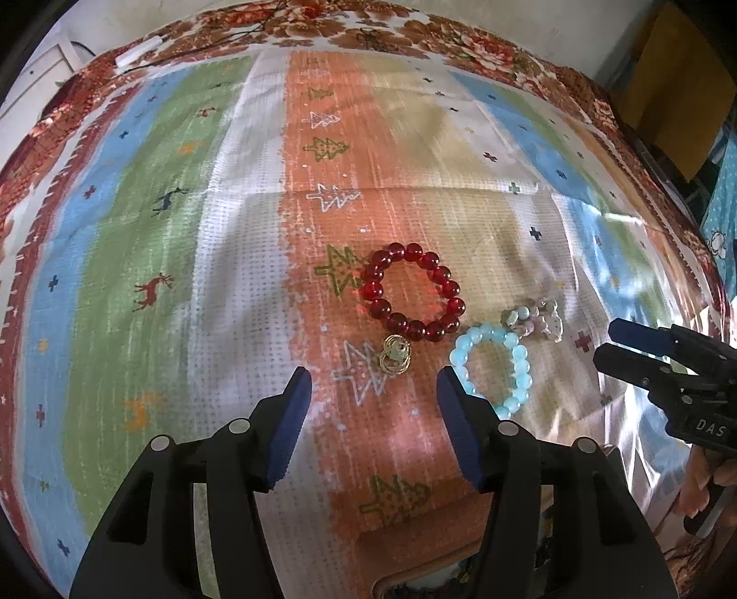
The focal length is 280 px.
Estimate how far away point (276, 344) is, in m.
0.159
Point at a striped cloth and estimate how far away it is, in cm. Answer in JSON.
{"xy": [161, 230], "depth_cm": 17.2}
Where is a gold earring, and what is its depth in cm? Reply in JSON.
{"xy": [395, 360], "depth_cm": 17.1}
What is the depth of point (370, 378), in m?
0.164
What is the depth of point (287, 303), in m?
0.172
